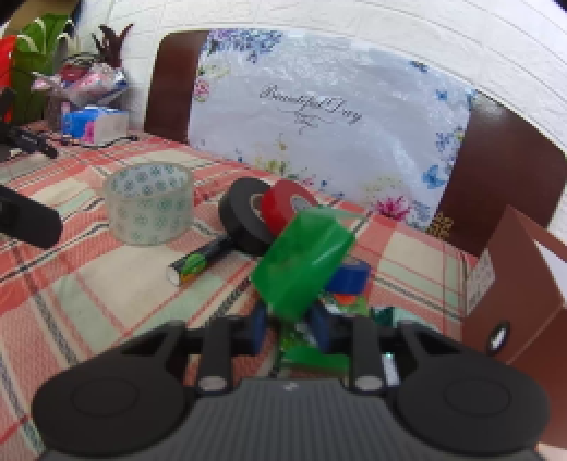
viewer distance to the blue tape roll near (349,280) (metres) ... 0.180
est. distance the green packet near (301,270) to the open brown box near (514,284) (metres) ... 0.150
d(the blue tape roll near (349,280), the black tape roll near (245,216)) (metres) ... 0.093
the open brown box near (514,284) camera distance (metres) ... 0.132
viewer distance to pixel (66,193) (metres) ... 0.220
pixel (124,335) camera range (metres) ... 0.123
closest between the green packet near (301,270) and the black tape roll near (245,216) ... green packet
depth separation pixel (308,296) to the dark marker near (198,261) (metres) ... 0.052
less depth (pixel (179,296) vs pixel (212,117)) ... pixel (179,296)
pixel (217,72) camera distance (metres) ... 0.383
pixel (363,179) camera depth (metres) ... 0.371
